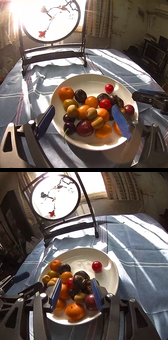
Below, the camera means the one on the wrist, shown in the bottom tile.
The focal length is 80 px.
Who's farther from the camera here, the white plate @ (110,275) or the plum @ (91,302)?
That would be the white plate.
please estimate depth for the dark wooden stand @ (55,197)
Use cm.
It's about 33.4 cm away.
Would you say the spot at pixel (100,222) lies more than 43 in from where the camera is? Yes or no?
No.
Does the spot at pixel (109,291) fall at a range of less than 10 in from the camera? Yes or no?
Yes.
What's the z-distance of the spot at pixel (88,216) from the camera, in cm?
Depth: 39.6 cm.
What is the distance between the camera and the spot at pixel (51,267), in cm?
Maybe 26.5 cm.
